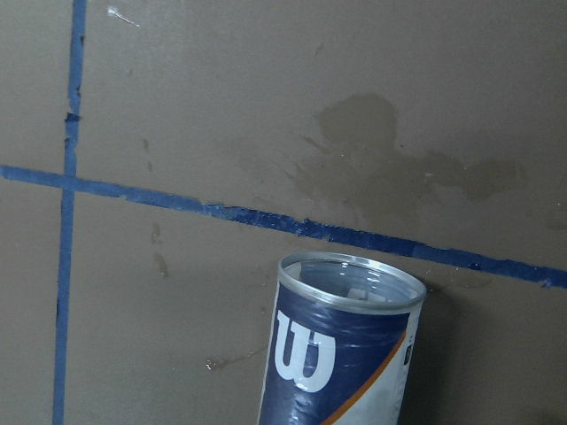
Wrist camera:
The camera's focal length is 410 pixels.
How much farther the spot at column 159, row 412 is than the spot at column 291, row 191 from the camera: 1.7 inches.
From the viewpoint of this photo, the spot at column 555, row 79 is 8.4 inches away.
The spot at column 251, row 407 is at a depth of 11.1 inches.
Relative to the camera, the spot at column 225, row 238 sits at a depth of 10.6 inches.
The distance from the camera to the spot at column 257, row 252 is 10.5 inches.
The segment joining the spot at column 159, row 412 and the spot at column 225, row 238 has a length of 5.6 inches.
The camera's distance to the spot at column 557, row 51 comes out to 8.4 inches.
